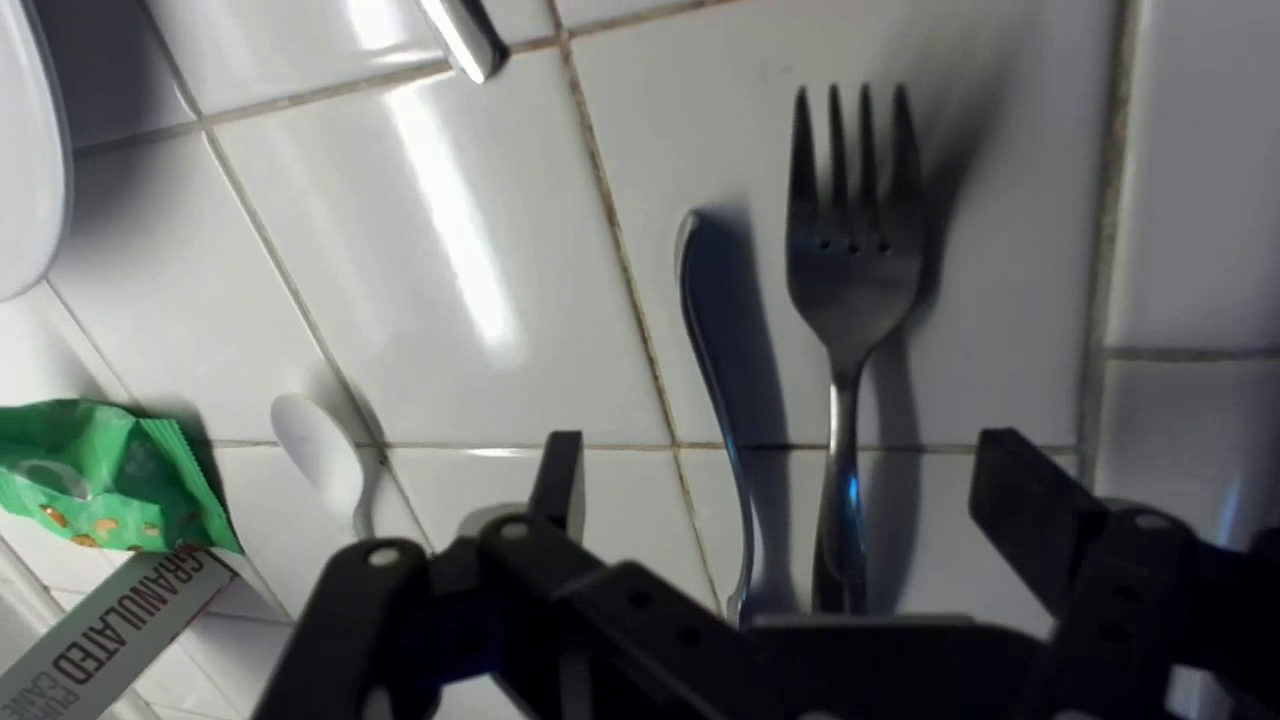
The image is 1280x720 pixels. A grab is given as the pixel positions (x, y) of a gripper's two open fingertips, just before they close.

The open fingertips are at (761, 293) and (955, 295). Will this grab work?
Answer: Yes

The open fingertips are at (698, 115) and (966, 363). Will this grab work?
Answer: Yes

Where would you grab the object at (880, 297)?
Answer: [[723, 351], [1021, 340]]

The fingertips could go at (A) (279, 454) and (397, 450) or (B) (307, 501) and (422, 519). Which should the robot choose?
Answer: A

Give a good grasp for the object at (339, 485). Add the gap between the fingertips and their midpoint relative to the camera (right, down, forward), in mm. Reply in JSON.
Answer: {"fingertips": [[251, 432], [420, 466]], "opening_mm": 72, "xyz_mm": [-110, 30, 259]}

